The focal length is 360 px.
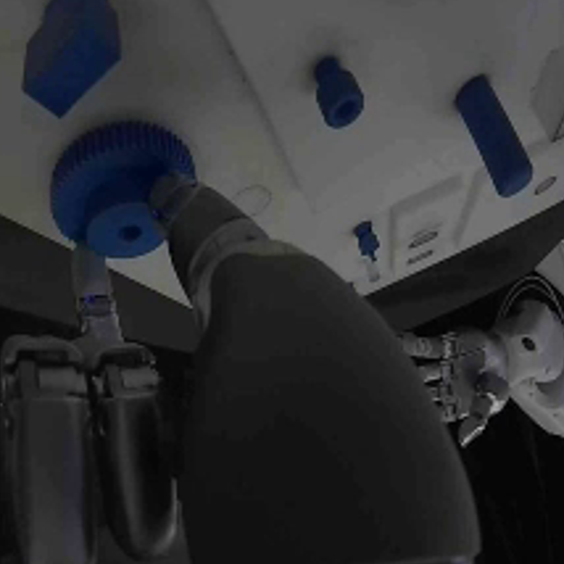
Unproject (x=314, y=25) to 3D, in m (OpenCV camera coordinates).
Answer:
(0.012, -0.057, 0.092)

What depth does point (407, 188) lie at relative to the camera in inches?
8.76

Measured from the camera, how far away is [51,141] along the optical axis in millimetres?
102

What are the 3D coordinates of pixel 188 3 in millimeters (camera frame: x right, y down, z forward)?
(-23, -63, 86)

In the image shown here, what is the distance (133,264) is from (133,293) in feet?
0.154

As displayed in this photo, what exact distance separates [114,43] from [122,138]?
49 mm

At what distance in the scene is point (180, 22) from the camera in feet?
0.294

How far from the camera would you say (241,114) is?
12.9cm

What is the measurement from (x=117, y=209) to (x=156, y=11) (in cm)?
5.9

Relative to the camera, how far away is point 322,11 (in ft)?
0.291

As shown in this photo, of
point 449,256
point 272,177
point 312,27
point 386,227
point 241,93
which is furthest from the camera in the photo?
point 449,256

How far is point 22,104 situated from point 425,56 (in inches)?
5.34

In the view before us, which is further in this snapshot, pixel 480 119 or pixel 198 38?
pixel 480 119

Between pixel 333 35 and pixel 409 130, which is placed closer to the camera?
pixel 333 35

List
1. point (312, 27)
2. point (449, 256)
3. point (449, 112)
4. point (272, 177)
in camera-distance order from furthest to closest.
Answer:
point (449, 256), point (272, 177), point (449, 112), point (312, 27)

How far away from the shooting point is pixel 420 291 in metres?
0.496

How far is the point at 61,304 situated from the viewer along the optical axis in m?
0.218

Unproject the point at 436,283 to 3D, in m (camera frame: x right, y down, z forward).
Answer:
(0.218, 0.000, 0.488)

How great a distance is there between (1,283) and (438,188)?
286 millimetres

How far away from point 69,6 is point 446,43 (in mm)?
117

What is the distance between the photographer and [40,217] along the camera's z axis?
0.431 ft

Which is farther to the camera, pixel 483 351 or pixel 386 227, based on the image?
pixel 483 351

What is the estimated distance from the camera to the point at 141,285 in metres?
0.227
